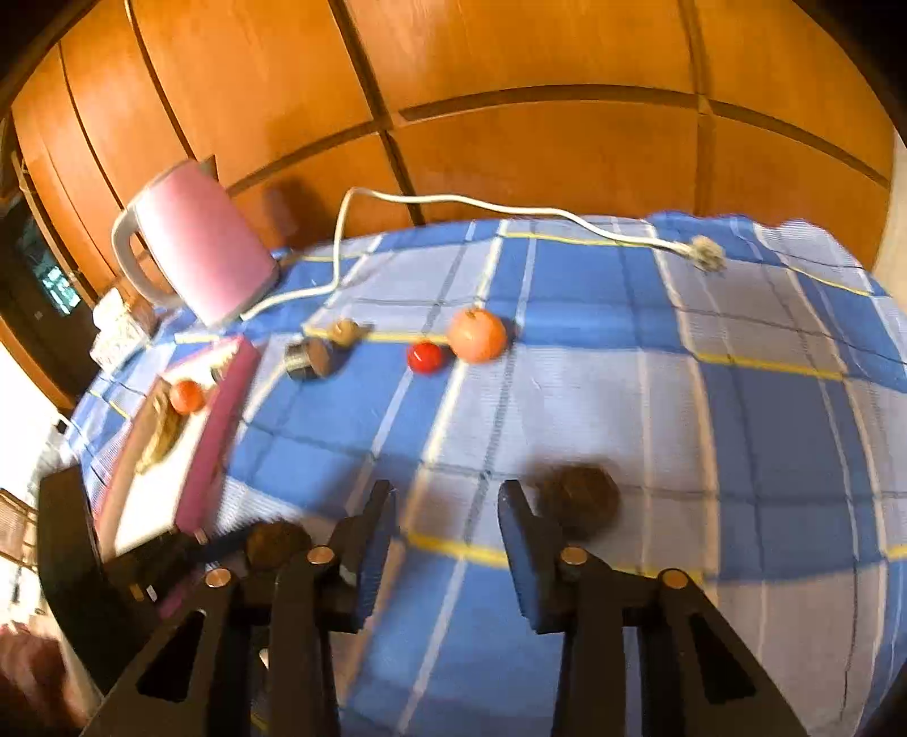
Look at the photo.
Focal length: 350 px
(1) Which horizontal direction does the orange fruit at (477, 334) take toward the pink kettle at (219, 267) in this image, right or left?
Solution: left
(2) The pink kettle at (219, 267) stays put; to reach it, must the orange fruit at (477, 334) move farther from the camera or closer to it?
Solution: farther
(3) Given a 3 cm finger opening, is the orange fruit at (477, 334) too wide?
Solution: yes
